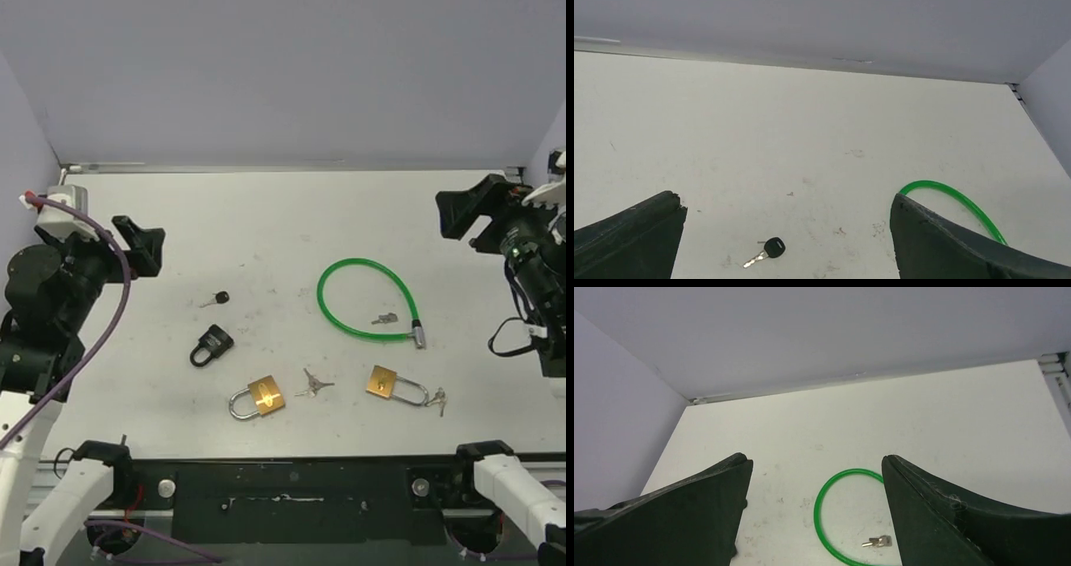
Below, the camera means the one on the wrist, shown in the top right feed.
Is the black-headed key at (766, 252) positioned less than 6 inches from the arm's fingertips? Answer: no
